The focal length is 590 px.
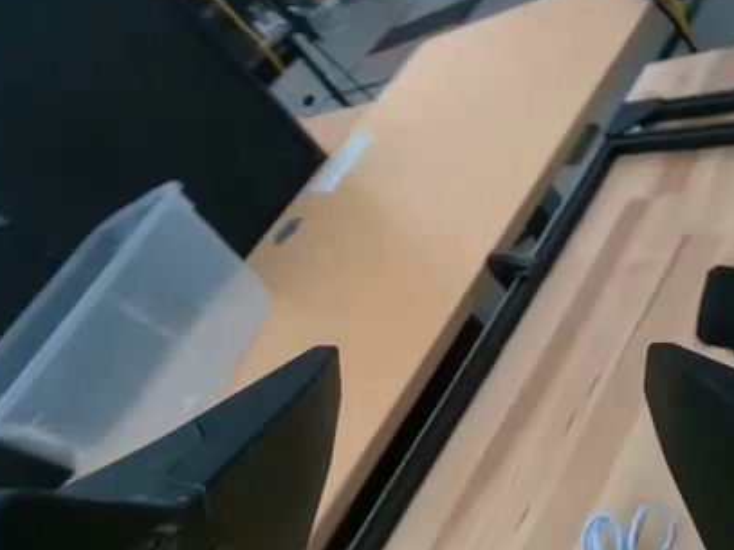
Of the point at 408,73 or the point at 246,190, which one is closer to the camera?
the point at 246,190

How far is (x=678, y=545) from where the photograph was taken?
39.4 cm

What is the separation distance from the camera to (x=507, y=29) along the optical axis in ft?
4.136

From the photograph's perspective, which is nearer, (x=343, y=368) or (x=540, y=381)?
(x=540, y=381)

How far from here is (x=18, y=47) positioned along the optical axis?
116.1 centimetres

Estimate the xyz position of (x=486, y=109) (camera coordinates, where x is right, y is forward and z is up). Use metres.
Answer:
(0.222, 1.064, 0.308)

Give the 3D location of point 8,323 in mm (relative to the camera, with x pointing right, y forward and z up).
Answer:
(-692, 1227, -95)

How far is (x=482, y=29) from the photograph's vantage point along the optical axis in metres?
1.372

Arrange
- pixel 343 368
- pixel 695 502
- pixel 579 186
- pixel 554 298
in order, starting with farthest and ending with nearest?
pixel 343 368, pixel 579 186, pixel 554 298, pixel 695 502

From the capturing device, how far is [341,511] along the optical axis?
65.5 cm

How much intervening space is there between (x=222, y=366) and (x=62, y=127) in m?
0.584

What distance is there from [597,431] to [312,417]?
474 mm

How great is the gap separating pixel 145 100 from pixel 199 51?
6.00 inches

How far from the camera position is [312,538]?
2.082 feet

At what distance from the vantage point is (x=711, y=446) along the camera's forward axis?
0.080m

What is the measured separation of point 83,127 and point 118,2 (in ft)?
0.824

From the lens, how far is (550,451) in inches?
20.46

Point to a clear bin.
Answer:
[114,352]
